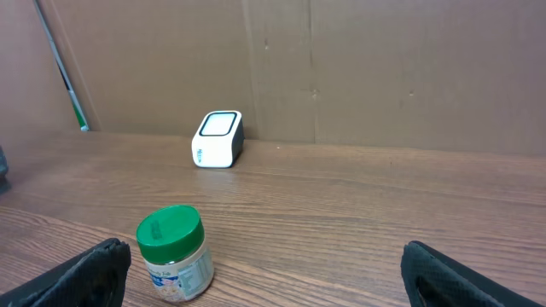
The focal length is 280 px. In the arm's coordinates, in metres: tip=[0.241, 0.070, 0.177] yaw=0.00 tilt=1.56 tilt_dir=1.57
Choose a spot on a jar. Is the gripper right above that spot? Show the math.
Jar: pixel (171, 239)
Where the gripper would land: below the picture
Offset right in the picture ≈ -0.105 m
Offset up in the picture ≈ 0.132 m
Picture right, in the arm's axes = (cos(yaw), sin(yaw)) = (cos(0.00), sin(0.00)) = (1.000, 0.000)
Picture up, in the arm's axes = (-sin(yaw), cos(yaw)) = (0.000, 1.000)
Move = offset right × picture right + offset up × picture up = -0.105 × (1.000, 0.000) + 0.132 × (0.000, 1.000) = (-0.105, 0.132) m
Target = tip + move = (0.241, 0.070) + (-0.105, 0.132) = (0.136, 0.202) m
Length of the move = √((-0.105)² + 0.132²) = 0.169 m
Lined up (within 0.02 m)? 0.169 ≥ 0.02, so no
